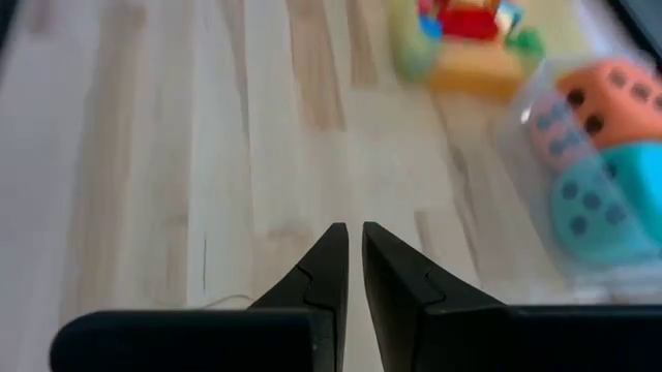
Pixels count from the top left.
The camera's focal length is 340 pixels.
Are the camera and the spot at 155,212 separated by more than 20 cm? Return JSON.
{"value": true}
I'd like the distance from the camera to the spot at 368,349. Use cm. Return JSON.
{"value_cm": 23.1}
Quick one: depth of the spot at 561,136, in cm? Return JSON.
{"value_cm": 26.3}
The spot at 423,172 and the spot at 119,180: which is further from the camera? Return JSON.
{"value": "spot at 423,172"}
Please report the distance between the lens and the spot at 54,109. Use cm. Return JSON.
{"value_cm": 25.5}
